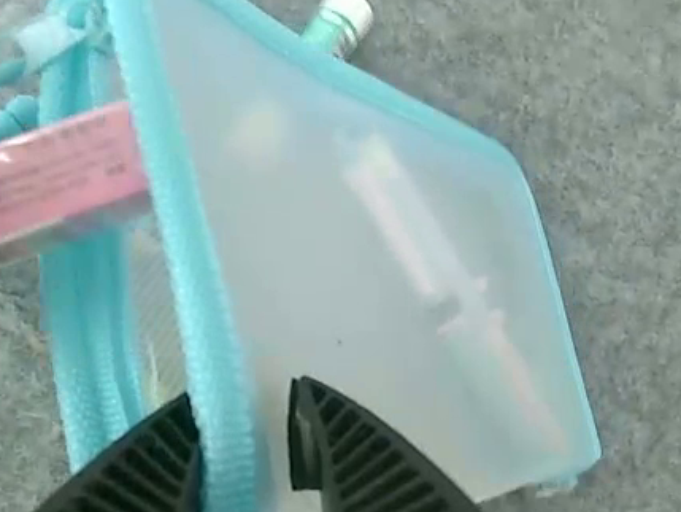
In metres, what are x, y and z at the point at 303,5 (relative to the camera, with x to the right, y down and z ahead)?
(-0.015, -0.100, 0.291)

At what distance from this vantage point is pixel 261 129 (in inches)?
6.53

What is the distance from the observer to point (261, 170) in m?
0.17

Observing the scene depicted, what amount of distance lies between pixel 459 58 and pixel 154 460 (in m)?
0.24

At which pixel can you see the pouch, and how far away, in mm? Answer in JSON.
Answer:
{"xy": [400, 266], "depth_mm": 214}

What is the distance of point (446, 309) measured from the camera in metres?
0.23

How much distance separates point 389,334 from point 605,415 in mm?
122

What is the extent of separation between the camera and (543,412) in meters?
0.26

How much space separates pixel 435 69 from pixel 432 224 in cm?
9.6

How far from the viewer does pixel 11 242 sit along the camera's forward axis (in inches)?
4.87

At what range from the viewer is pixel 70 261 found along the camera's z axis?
0.13 m

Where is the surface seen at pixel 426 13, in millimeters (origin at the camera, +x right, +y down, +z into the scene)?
(36, -101, 304)

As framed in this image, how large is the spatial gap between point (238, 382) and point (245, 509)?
20 mm

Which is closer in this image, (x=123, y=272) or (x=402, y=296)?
(x=123, y=272)

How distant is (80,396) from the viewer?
0.424 ft

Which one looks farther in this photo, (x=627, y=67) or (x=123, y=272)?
(x=627, y=67)

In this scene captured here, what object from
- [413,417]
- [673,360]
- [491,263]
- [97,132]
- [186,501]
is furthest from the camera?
[673,360]

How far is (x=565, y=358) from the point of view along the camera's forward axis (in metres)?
0.28
